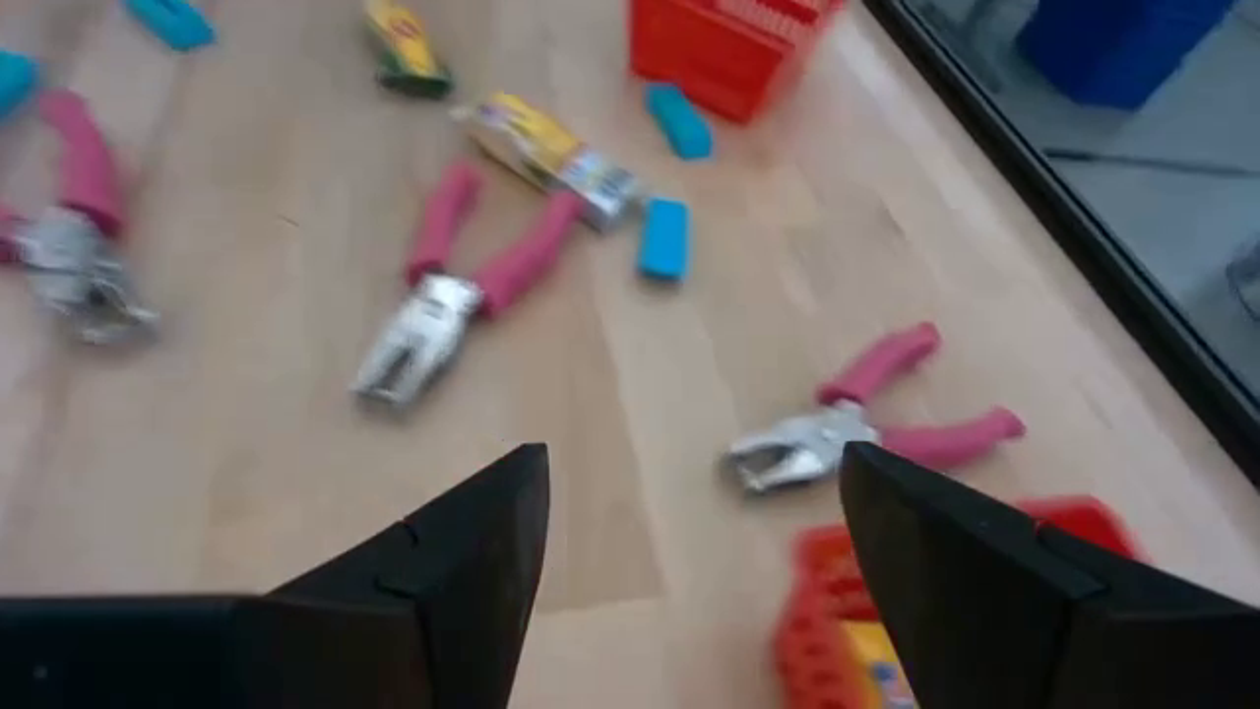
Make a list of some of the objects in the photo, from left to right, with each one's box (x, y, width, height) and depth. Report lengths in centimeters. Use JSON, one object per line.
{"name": "pink-handled pliers", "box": [0, 91, 158, 254], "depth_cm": 22.1}
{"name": "pink-handled pliers", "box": [352, 163, 231, 247], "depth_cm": 23.7}
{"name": "yellow snack wrapper", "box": [457, 93, 185, 137], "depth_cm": 30.8}
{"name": "red plastic basket", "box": [630, 0, 215, 122], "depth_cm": 36.3}
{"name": "blue rectangular block", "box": [638, 199, 51, 83], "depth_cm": 29.3}
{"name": "blue rectangular block", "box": [646, 83, 67, 77], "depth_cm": 36.3}
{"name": "pink-handled pliers", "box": [724, 323, 302, 171], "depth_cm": 23.8}
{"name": "red plastic basket", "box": [774, 496, 366, 213], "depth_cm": 16.5}
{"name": "blue plastic container", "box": [1016, 0, 218, 110], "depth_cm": 242.5}

